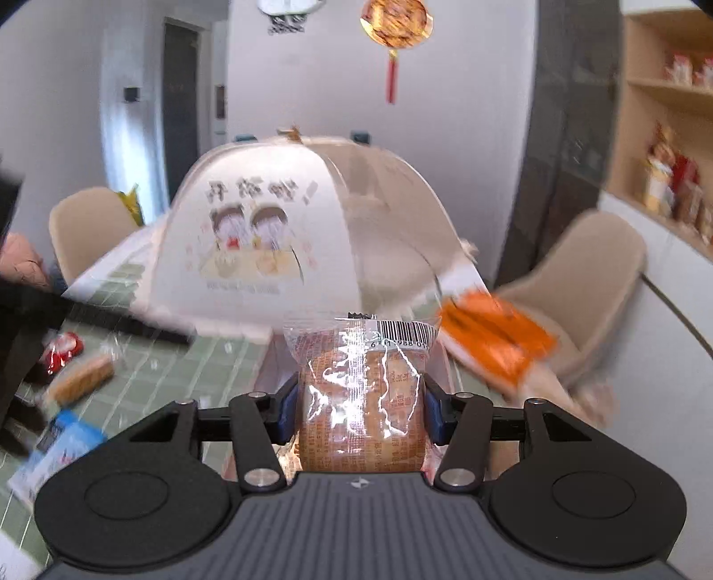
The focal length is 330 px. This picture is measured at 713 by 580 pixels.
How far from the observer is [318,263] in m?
0.44

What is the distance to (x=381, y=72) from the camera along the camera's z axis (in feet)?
4.99

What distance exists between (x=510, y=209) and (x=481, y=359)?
1.84m

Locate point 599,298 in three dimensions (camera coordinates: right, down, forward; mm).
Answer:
(782, -11, 873)

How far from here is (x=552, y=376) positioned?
270 millimetres

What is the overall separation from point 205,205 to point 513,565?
522mm

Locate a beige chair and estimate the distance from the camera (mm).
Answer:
(592,285), 908 mm

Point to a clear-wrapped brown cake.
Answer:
(363, 401)

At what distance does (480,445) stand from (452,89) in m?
1.98

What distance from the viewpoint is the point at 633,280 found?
29.02 inches

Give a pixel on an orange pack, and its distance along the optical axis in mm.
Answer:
[495,338], 376 mm

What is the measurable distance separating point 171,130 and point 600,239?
3716 millimetres

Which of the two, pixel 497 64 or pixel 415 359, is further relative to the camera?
pixel 497 64

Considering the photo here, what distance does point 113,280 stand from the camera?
54.1cm

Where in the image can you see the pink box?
(267, 379)

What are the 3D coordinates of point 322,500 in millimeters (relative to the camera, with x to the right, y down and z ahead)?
(-6, 35, 51)

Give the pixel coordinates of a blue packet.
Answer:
(58, 451)

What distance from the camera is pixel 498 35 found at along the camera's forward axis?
4.302 feet

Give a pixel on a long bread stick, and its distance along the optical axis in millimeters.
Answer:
[80,379], 303 millimeters

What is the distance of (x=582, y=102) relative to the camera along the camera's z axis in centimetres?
103.2

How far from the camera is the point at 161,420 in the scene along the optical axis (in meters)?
0.07

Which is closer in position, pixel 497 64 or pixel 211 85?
pixel 497 64

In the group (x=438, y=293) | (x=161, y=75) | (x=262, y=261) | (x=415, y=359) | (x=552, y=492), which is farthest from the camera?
(x=161, y=75)
